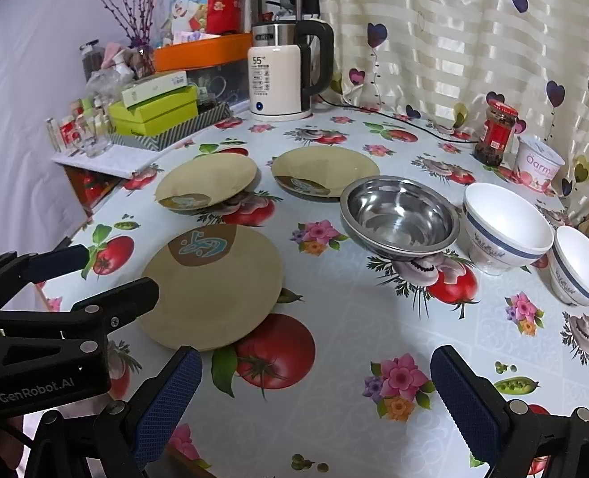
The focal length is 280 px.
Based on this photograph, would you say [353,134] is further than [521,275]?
Yes

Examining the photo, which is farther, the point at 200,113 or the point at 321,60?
the point at 200,113

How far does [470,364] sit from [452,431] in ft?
0.205

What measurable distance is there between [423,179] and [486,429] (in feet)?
1.294

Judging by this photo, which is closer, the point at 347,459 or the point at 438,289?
the point at 347,459

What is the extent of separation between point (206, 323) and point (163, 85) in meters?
0.534

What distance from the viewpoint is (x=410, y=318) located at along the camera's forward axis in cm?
22.1

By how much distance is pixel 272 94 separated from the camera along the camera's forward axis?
54.0 cm

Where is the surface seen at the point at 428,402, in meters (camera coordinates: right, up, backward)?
(0.102, -0.123, -0.164)

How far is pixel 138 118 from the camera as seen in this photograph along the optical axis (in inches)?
19.62

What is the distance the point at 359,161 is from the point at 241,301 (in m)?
0.276

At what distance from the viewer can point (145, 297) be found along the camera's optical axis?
0.424 ft

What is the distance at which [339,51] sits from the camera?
0.560m

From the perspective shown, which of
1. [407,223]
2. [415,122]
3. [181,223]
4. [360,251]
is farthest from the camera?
[415,122]

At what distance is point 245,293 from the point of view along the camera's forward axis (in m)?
0.243

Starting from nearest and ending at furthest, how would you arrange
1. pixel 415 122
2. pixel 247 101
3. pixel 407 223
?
pixel 407 223
pixel 415 122
pixel 247 101

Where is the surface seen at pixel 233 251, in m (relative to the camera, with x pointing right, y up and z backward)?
(-0.063, -0.013, -0.281)

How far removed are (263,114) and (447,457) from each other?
652mm

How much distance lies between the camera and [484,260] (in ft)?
0.768

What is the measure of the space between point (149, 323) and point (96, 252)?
177mm

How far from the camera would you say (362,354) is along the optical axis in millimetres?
200

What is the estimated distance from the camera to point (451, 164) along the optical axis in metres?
0.438

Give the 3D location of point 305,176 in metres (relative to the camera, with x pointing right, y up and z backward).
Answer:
(0.015, 0.088, -0.380)
